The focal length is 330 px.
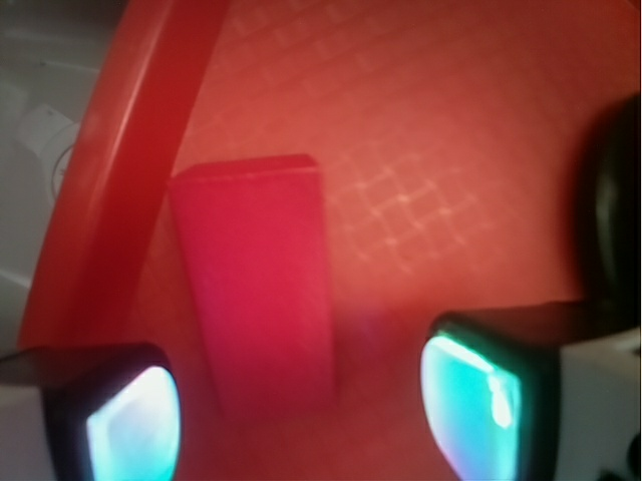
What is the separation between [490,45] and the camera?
0.328 feet

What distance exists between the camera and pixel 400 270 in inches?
4.02

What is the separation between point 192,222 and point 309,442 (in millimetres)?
77

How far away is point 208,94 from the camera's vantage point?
101 millimetres

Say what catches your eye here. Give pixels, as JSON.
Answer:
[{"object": "small matte red wedge block", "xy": [259, 276]}]

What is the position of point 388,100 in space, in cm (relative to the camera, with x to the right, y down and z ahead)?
(2.6, -4.5, 10.1)

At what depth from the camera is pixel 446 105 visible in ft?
0.33

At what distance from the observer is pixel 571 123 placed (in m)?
0.10

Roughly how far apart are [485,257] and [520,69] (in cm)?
6.2

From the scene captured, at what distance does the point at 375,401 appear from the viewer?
10.3 cm

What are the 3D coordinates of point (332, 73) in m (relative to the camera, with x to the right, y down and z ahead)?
(0.009, -0.053, 0.101)

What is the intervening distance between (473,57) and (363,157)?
0.159ft

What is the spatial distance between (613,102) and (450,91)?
5.8 centimetres

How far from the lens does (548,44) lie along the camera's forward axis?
10.0 centimetres

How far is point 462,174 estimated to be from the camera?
101 mm
